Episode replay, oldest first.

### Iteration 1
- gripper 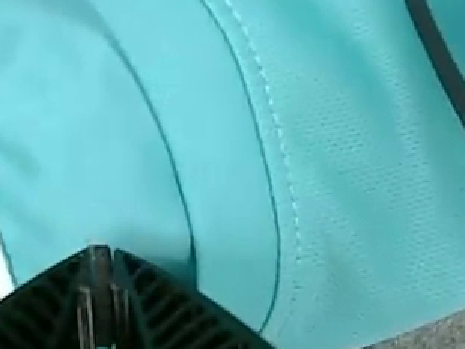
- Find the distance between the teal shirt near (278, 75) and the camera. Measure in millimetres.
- Approx. 145 mm.
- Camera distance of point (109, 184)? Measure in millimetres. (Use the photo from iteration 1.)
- Approx. 148 mm.
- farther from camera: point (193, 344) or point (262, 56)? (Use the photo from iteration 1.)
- Point (262, 56).

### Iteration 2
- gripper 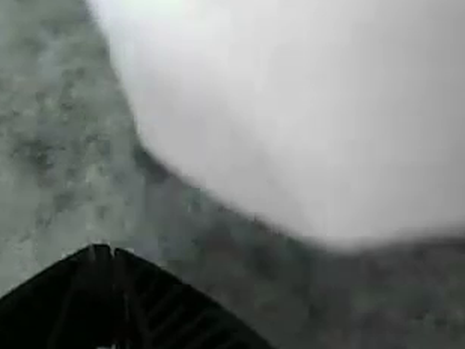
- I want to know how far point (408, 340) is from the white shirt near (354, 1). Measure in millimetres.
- Approx. 91 mm.
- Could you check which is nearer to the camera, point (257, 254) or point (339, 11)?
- Point (339, 11).
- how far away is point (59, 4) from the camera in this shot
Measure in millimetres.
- Approx. 126 mm.

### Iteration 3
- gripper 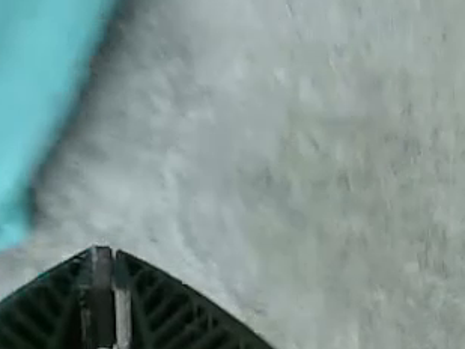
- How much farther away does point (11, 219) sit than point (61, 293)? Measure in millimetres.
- Approx. 97 mm.
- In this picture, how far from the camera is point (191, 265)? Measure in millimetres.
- Approx. 226 mm.
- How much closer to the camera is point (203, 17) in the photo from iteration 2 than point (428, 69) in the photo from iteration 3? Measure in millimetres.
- 119 mm.
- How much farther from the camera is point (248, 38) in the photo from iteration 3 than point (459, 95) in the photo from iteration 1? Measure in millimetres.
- 76 mm.
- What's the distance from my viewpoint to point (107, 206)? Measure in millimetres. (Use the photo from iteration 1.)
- Approx. 149 mm.
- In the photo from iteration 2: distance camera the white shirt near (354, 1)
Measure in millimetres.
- Approx. 131 mm.
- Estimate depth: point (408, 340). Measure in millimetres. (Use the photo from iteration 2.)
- Approx. 180 mm.
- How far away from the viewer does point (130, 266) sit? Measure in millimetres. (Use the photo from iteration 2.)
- Approx. 125 mm.
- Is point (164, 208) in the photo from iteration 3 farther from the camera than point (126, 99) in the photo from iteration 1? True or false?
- True.
